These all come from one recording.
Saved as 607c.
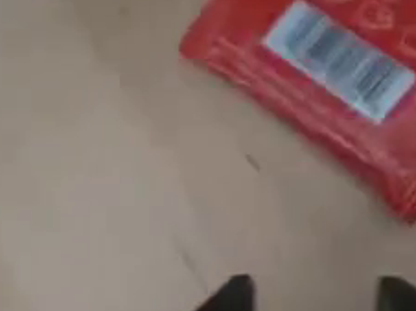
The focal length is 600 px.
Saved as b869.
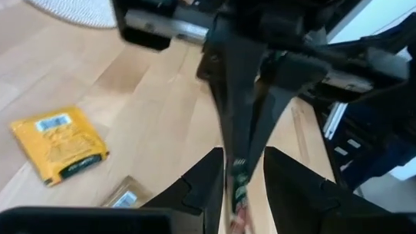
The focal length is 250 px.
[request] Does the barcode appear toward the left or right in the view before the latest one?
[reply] Right.
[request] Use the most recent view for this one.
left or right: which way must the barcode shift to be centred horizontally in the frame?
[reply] Right.
